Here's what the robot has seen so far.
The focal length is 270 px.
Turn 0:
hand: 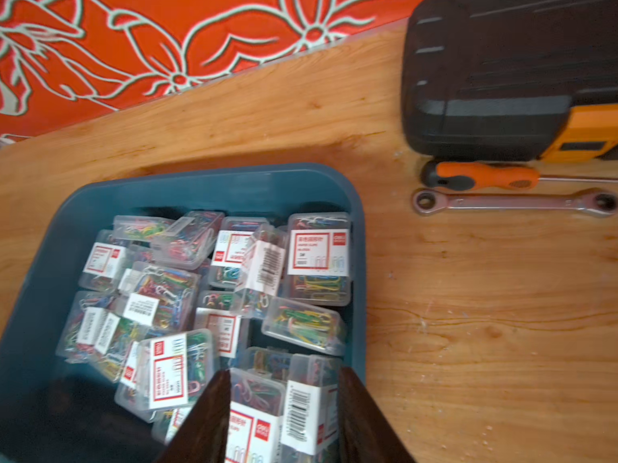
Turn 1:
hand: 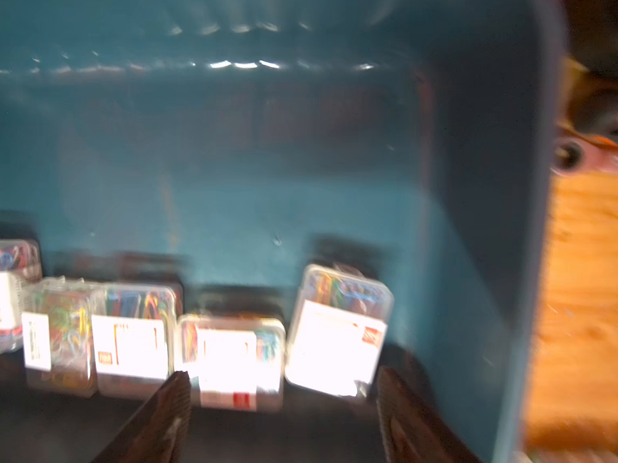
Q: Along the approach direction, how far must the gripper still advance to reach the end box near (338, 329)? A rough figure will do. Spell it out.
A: Six centimetres
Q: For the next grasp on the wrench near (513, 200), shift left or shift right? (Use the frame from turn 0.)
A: Right
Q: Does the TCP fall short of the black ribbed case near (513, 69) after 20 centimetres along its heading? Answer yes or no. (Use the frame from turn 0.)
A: No
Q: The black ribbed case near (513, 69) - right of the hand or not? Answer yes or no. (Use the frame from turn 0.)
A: Yes
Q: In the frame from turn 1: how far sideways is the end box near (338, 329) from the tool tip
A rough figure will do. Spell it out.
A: Right by three centimetres
